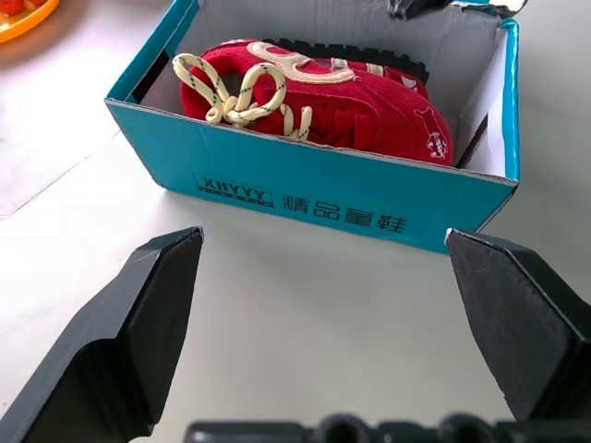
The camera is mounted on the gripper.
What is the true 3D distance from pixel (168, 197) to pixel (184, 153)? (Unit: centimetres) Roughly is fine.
Approximately 7 cm
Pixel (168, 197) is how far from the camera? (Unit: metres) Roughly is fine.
Approximately 0.27 m
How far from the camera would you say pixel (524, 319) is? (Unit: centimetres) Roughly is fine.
Approximately 7 cm
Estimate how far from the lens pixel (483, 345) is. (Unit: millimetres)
Approximately 83 mm
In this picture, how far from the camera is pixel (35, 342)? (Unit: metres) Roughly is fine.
Approximately 0.23 m
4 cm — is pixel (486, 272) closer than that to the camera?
No
